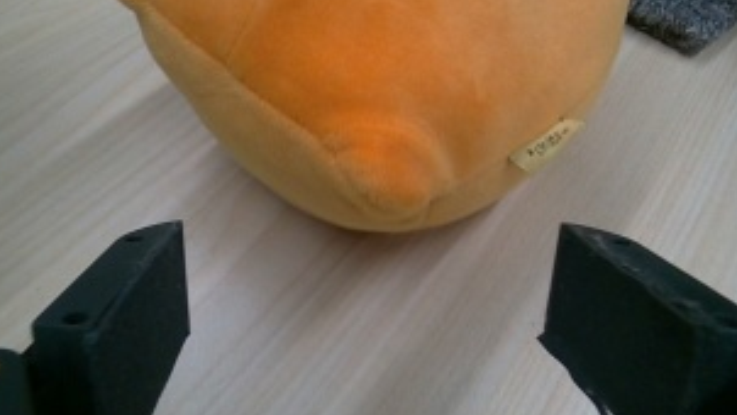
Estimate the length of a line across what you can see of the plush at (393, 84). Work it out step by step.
Physical span ≈ 12.1 cm
Opposite edges: (176, 84), (601, 84)
Apparent span = 601 - 176 = 425 px
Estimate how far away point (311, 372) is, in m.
0.156
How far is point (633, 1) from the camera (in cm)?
25.2
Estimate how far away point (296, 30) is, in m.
0.126
